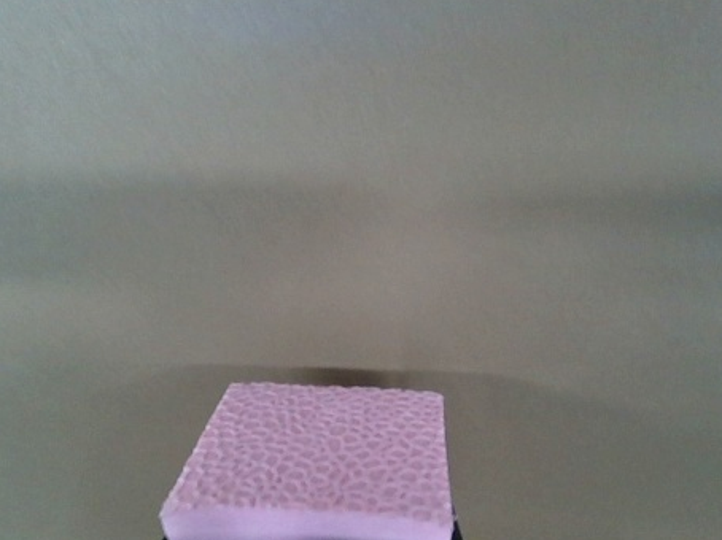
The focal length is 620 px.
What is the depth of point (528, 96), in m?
0.17
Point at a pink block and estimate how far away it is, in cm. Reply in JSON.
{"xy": [307, 510], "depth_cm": 12.4}
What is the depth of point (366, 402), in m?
0.17
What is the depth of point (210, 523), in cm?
12.5
